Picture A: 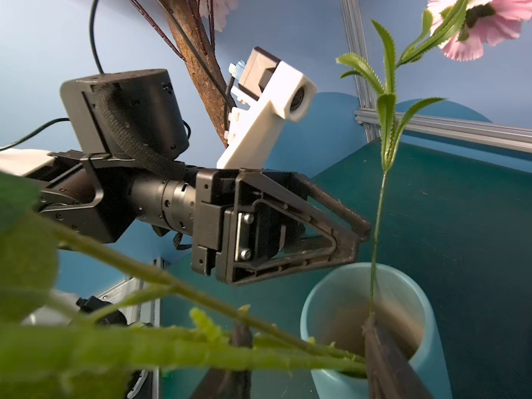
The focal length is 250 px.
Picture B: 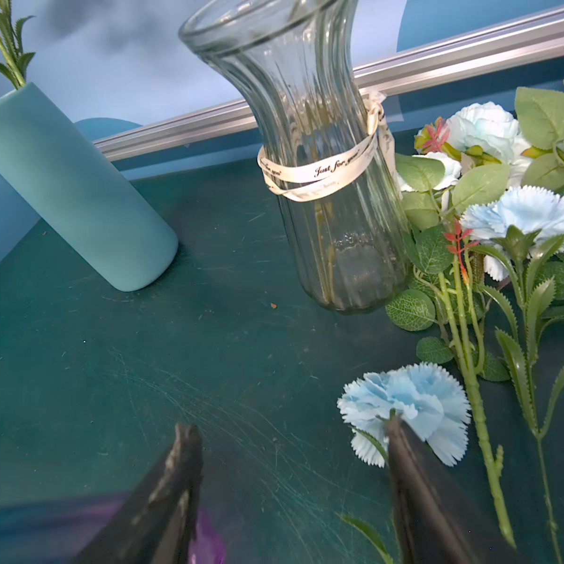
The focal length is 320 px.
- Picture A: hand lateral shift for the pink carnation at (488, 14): right: 5.2in
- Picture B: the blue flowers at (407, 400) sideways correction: right: 2.6in
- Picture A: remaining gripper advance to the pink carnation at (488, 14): 6.2in
